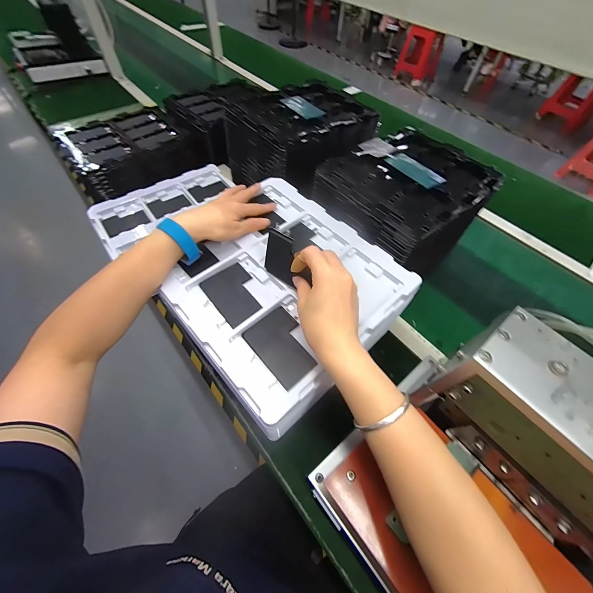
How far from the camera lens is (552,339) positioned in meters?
0.23

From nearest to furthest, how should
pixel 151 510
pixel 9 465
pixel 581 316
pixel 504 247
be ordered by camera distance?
pixel 9 465 < pixel 581 316 < pixel 504 247 < pixel 151 510

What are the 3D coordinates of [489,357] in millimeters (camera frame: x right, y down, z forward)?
(156, 50, 215)

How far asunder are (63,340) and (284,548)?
1.796ft

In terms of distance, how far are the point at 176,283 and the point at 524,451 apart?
406mm

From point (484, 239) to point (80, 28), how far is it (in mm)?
1467

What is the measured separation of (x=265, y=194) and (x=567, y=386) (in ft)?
1.48

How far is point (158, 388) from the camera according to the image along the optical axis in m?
0.88

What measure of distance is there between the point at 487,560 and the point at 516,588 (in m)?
0.02

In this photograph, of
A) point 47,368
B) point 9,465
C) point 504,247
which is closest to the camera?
point 9,465

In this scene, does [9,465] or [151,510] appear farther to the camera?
[151,510]

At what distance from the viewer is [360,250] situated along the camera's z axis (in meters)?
0.40

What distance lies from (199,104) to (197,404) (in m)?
0.92

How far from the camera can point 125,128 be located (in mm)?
683

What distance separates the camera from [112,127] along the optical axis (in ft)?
2.20

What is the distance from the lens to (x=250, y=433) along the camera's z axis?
396 mm

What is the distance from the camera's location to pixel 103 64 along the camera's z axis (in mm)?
994

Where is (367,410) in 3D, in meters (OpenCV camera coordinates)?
(0.060, 0.098, 0.227)

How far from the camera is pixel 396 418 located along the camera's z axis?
219mm

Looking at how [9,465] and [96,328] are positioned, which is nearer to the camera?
[9,465]

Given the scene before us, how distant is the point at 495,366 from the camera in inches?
8.32

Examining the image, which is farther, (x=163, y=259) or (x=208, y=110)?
(x=208, y=110)

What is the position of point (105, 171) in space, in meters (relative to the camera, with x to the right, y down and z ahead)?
(-0.449, -0.294, 0.624)
